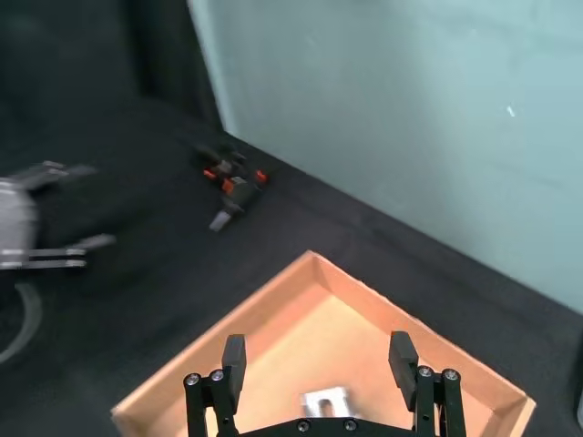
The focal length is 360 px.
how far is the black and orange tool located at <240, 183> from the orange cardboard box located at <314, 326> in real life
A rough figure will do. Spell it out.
twenty-one centimetres

